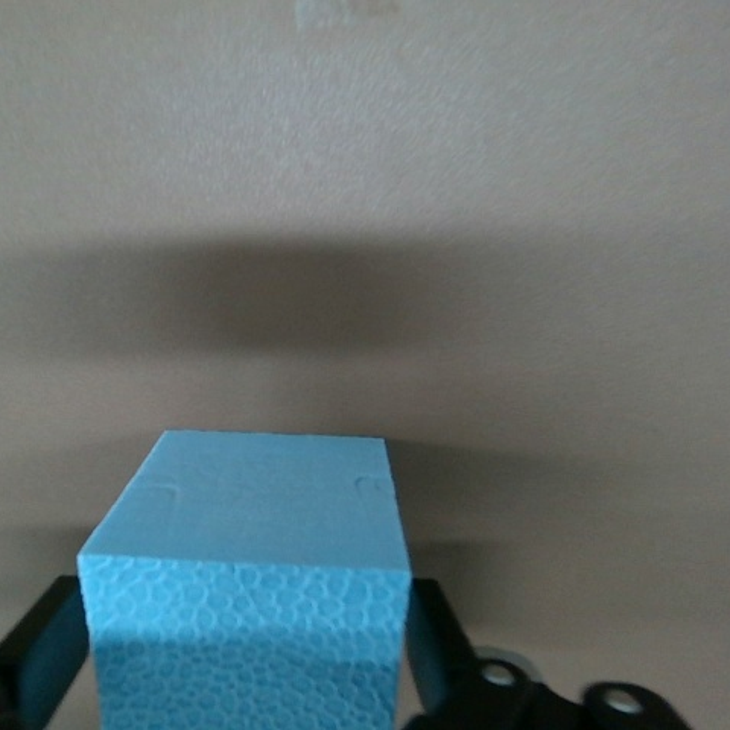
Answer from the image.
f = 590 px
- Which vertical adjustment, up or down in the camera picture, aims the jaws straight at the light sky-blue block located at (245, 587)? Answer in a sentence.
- For pointing at the light sky-blue block located at (245, 587), the required shift in the wrist image is up.
